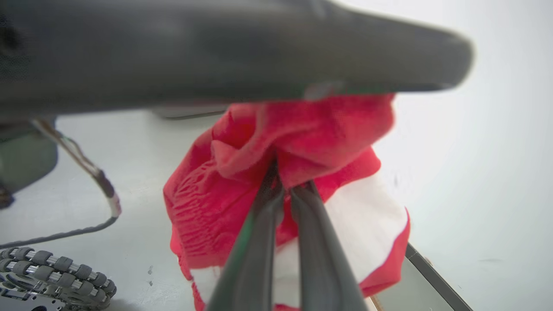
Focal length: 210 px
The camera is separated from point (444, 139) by 50.0cm.
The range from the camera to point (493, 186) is 42.5cm.
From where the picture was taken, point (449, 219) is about 50.9cm away.
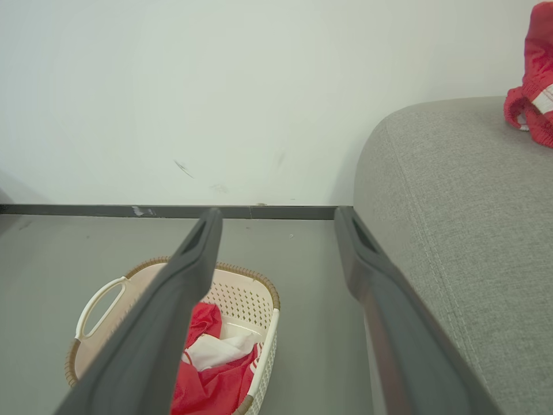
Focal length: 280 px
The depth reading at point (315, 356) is 50.7cm.
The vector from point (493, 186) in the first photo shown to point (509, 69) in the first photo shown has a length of 22.7cm.
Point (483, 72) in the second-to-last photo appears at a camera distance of 41.8cm.
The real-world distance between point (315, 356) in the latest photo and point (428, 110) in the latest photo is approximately 43.0cm.
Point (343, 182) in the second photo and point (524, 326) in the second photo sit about 49.9cm from each other.
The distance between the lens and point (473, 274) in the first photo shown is 47.0cm.
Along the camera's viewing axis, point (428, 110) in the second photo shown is 40.4cm out.
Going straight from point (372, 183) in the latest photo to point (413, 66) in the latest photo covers 23.1cm.
